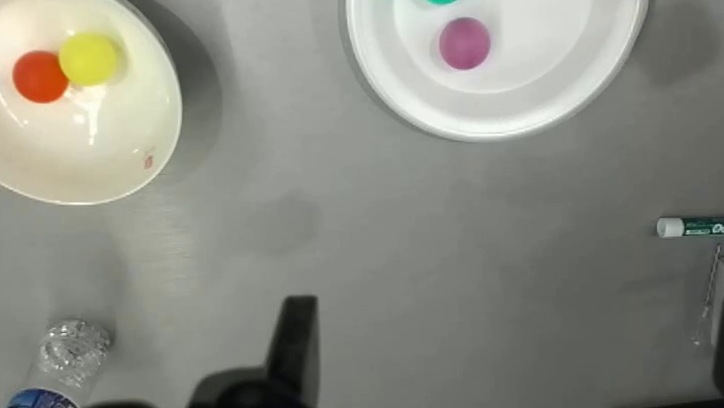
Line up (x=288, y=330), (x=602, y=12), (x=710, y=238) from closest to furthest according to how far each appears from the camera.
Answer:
1. (x=288, y=330)
2. (x=602, y=12)
3. (x=710, y=238)

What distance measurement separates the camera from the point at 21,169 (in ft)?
1.894

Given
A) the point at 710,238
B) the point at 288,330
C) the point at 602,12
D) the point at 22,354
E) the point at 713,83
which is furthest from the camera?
the point at 22,354

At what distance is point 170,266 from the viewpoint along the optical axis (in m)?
0.700

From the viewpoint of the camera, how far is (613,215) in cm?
68.3

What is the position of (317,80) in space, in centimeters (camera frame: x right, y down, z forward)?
(-3.7, -10.0, 60.8)

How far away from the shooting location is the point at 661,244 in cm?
70.2

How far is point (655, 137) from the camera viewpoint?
2.110 feet

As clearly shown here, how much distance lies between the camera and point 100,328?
0.734 metres

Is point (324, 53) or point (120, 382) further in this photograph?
point (120, 382)

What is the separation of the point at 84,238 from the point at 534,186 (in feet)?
1.350

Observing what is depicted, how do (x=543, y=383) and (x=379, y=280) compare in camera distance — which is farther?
(x=543, y=383)

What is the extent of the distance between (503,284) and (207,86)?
33.6cm

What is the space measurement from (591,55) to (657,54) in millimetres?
65

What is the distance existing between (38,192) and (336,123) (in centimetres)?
24.0

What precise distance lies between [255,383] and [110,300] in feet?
2.121

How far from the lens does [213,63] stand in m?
0.598

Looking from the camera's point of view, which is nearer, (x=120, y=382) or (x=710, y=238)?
(x=710, y=238)

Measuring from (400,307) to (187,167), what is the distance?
0.248 metres

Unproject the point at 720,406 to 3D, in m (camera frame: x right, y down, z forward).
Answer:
(0.397, 0.225, 0.811)

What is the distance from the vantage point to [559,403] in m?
0.811

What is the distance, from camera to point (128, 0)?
57.1 centimetres

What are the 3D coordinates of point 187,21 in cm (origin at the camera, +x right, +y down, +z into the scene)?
(-13.5, -14.0, 58.0)
